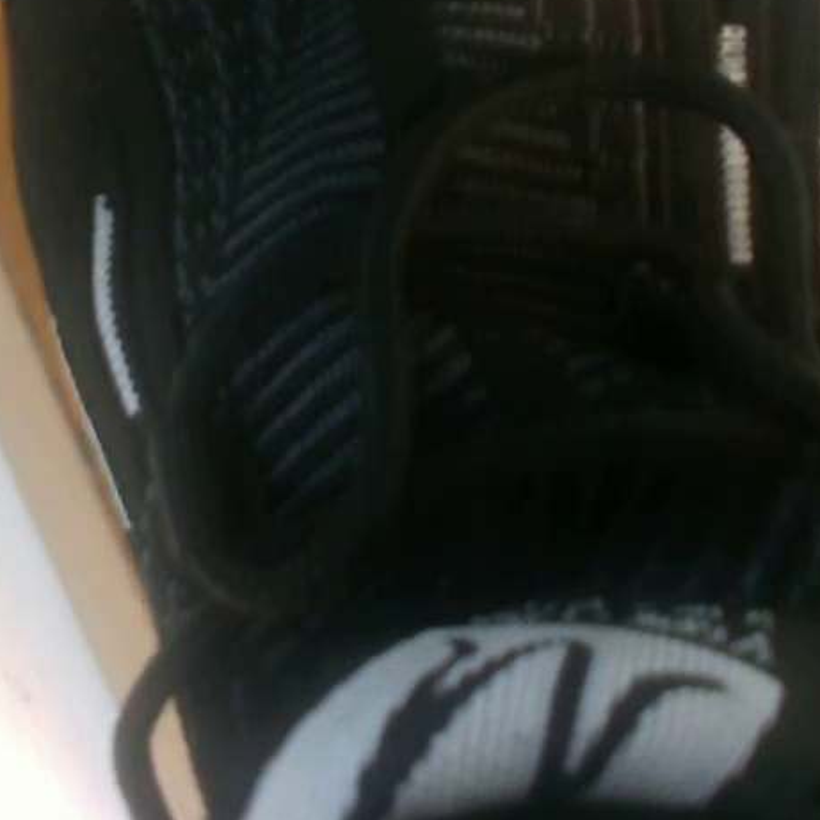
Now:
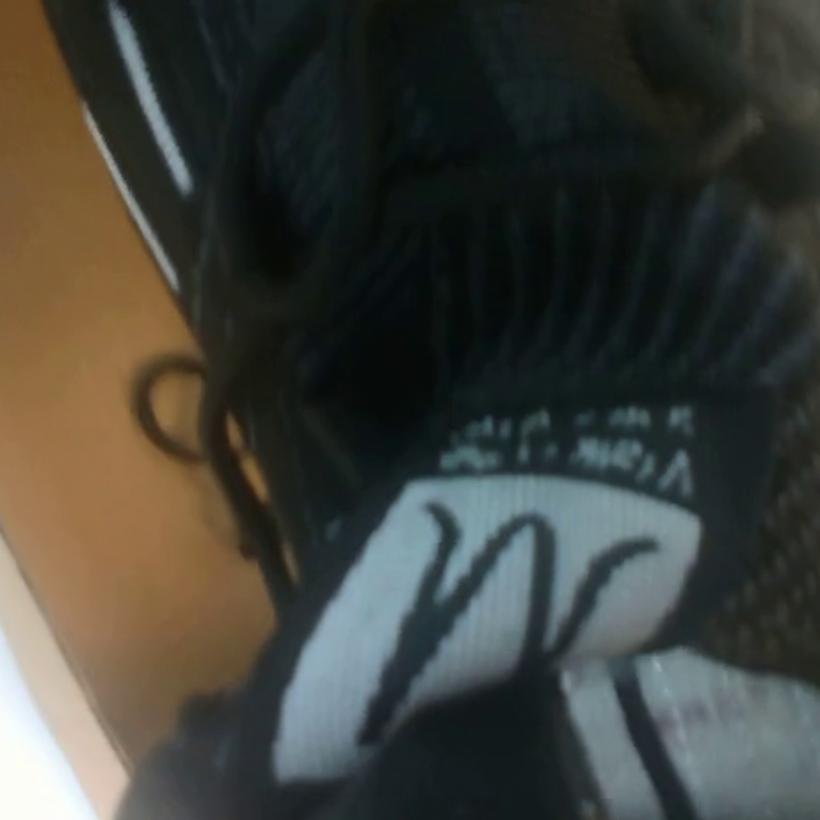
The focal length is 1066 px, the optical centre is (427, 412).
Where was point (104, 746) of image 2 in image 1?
out of view
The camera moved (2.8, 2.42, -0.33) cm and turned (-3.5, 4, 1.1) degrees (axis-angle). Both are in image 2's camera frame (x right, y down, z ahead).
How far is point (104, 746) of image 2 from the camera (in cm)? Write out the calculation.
Same point in image 1: out of view, so can't triangulate
Depth by eye: about 30.0 cm
